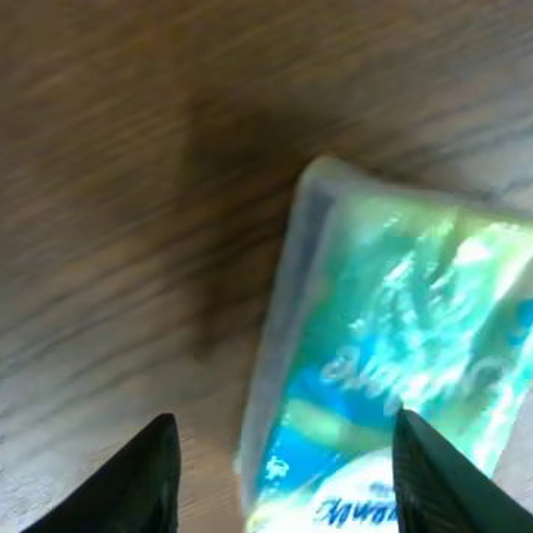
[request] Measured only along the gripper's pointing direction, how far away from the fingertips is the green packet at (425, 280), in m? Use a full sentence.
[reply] The remaining forward travel before the fingers are even with the green packet at (425, 280) is 0.014 meters.
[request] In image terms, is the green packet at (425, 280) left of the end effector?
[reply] No.
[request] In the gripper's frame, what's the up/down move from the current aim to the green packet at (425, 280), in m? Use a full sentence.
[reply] Looking through the wrist camera, the vertical separation between the gripper's forward line and the green packet at (425, 280) is 0.028 meters up.
